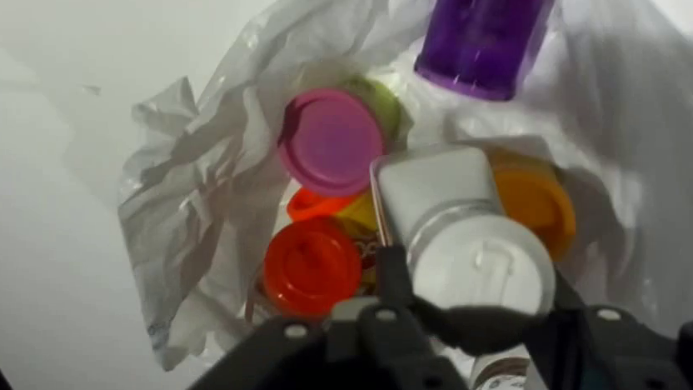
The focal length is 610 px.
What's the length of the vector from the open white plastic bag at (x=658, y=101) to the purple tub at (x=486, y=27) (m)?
0.089 m
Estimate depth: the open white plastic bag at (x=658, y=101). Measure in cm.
27.0 cm
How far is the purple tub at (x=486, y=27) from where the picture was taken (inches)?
9.7 in
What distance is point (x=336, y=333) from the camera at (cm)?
12.7 cm
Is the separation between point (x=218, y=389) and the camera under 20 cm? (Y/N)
Y
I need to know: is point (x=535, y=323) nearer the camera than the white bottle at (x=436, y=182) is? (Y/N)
Y
